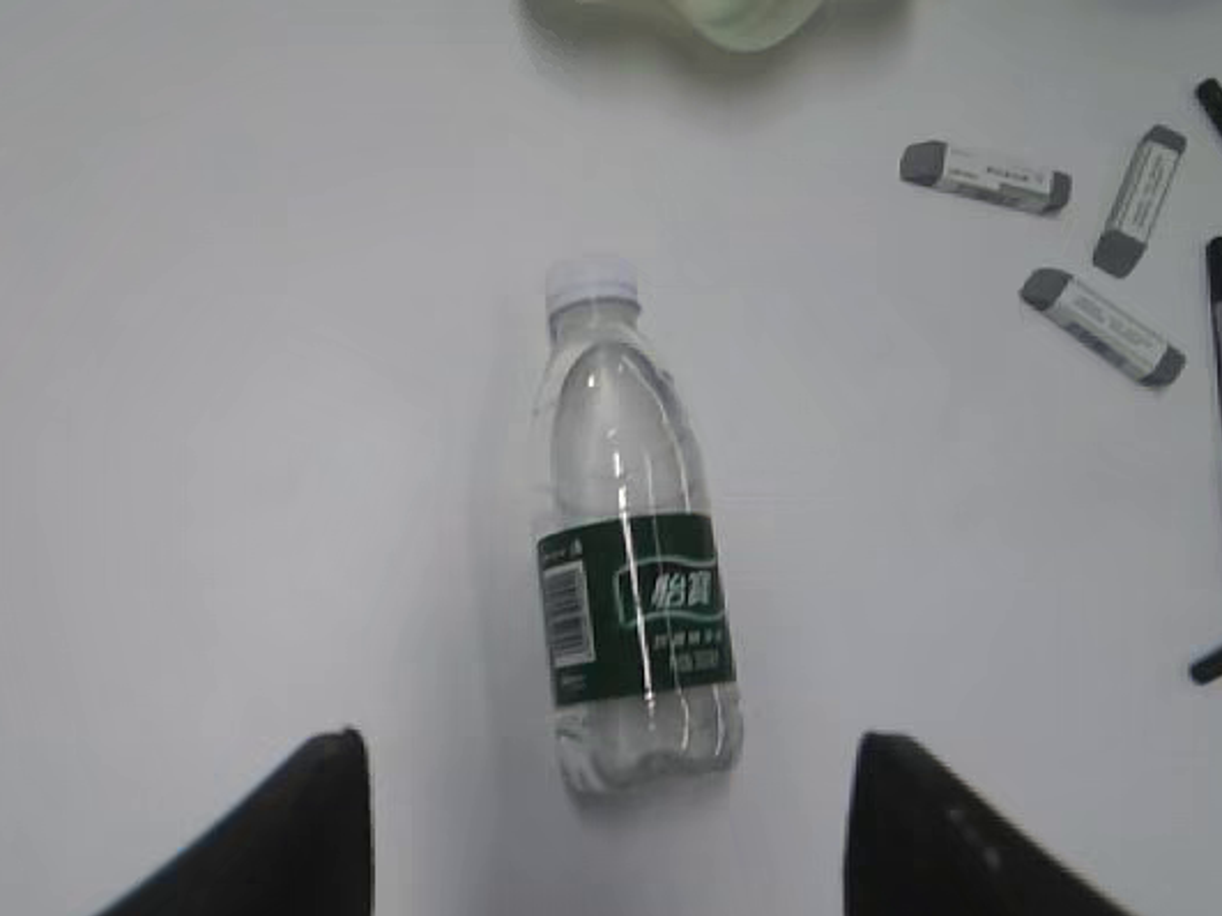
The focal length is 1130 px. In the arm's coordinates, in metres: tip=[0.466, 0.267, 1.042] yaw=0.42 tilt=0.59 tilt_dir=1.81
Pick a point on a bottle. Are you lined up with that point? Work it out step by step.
Bottle: pixel (645, 700)
Where the gripper would land: (494, 780)
Gap right in the picture ≈ 0.042 m
Gap up in the picture ≈ 0.025 m
Picture right, in the arm's axes = (cos(yaw), sin(yaw)) = (cos(0.42), sin(0.42)) = (0.913, 0.408)
Picture up, in the arm's axes = (-sin(yaw), cos(yaw)) = (-0.408, 0.913)
Move = gap right * picture right + gap up * picture up = 0.042 * (0.913, 0.408) + 0.025 * (-0.408, 0.913) = (0.028, 0.040) m
Target = tip + move = (0.466, 0.267) + (0.028, 0.040) = (0.494, 0.307) m
Distance to move = sqrt(0.028^2 + 0.040^2) = 0.049 m
Lined up (within 0.02 m)? 0.049 >= 0.02, so no
